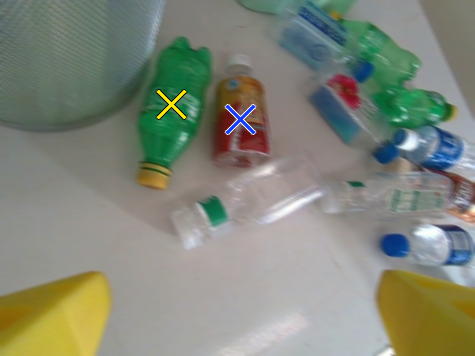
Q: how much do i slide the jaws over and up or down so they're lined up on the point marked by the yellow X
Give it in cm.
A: left 6.7 cm, up 1.4 cm
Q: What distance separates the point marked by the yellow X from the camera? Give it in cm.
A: about 27.9 cm
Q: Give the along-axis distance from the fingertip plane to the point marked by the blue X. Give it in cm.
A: about 23.4 cm
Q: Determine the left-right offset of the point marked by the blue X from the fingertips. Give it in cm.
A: left 0.1 cm
